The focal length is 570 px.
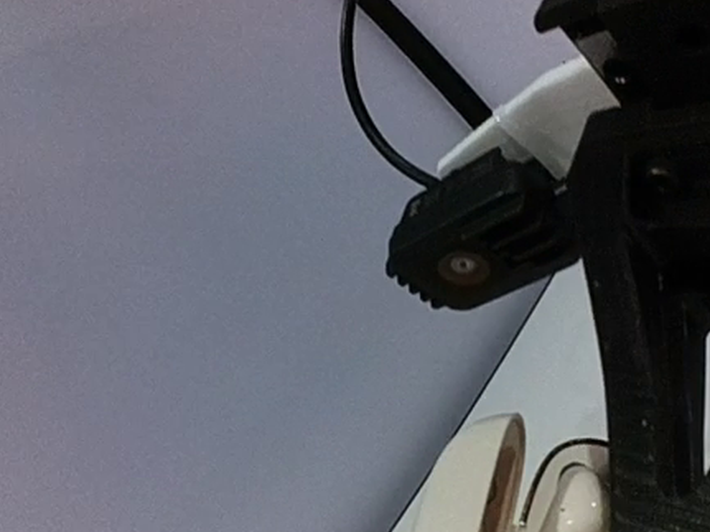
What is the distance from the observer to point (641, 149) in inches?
3.76

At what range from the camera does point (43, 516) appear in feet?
1.53

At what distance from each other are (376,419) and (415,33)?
566mm

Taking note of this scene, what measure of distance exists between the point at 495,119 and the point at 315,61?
2.124 feet

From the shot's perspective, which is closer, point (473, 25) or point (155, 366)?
point (155, 366)

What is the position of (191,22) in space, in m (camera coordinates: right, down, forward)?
(-0.219, -0.320, 0.680)

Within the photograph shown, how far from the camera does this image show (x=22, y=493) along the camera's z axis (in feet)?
1.52

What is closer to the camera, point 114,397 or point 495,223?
point 495,223

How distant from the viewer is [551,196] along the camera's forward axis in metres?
0.15

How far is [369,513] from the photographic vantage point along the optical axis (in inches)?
23.90

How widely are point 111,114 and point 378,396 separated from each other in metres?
0.46

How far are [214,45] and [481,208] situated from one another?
64.2 cm

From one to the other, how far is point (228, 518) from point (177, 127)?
1.448 feet

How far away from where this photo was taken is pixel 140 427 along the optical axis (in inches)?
21.05

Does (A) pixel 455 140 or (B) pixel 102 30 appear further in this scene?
(A) pixel 455 140

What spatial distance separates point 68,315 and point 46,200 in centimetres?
12.8

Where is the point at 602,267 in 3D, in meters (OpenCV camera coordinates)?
(0.046, 0.000, 0.099)

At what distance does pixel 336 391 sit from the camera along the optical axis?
2.076 ft

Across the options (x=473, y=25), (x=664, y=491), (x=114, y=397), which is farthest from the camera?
(x=473, y=25)

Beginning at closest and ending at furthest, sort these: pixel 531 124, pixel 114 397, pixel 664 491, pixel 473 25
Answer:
pixel 664 491, pixel 531 124, pixel 114 397, pixel 473 25

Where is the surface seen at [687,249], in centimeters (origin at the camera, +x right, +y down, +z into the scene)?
(6.2, -0.4, 9.3)

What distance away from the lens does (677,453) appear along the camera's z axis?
0.08 metres

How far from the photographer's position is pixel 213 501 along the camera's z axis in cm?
54.2
